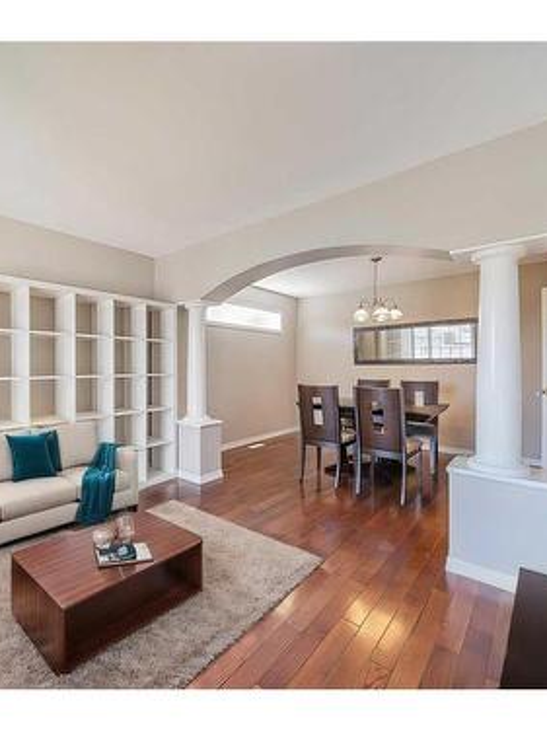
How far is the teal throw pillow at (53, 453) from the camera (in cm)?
315.4
